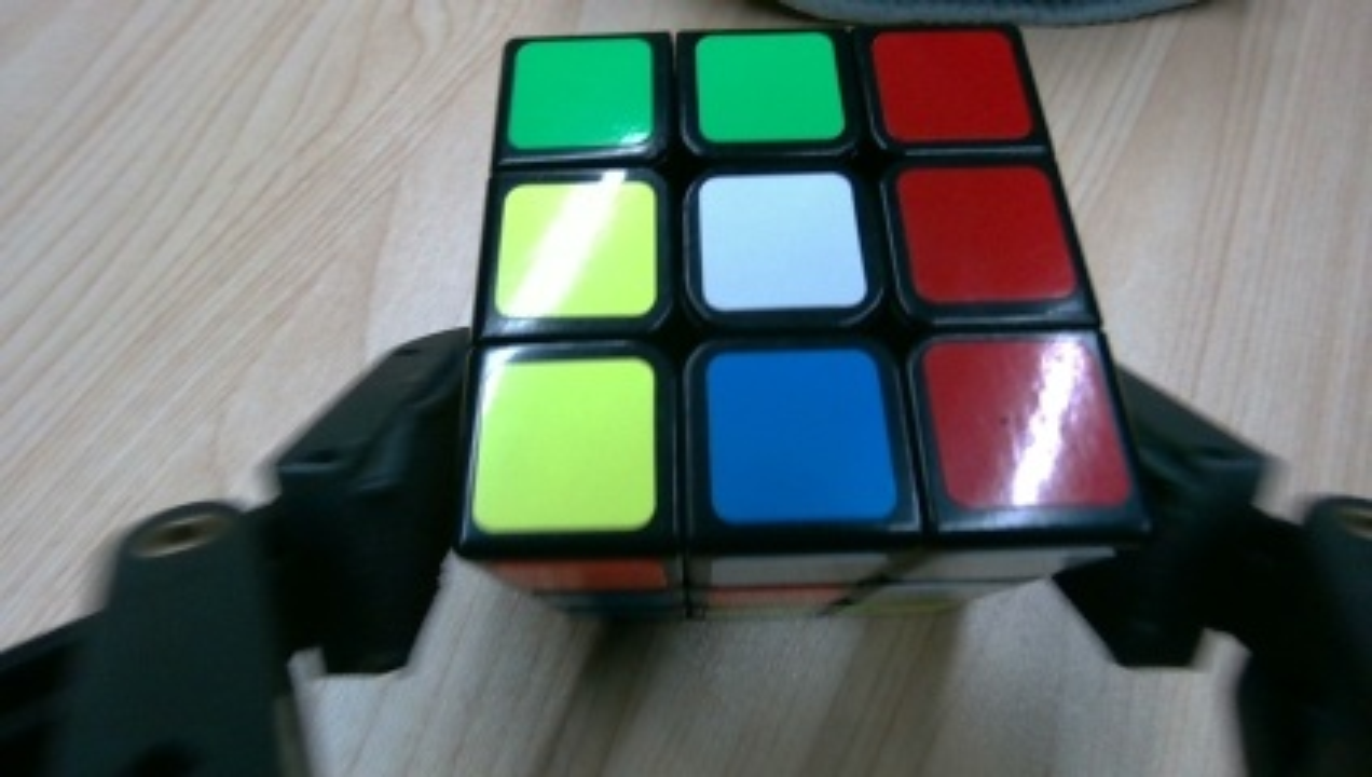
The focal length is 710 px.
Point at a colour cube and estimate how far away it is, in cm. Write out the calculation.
Position in the image: (794, 425)
Endpoints: (477, 327), (1098, 318)
Apparent size = sqrt((1098 - 477)^2 + (327 - 318)^2) = 621 px
Physical size ≈ 5.7 cm
Distance from the camera = focal length * physical size / apparent size = 710 * 5.7 / 621 = 6.5 cm
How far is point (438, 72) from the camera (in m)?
0.150
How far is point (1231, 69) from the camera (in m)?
0.146
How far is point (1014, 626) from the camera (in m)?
0.104
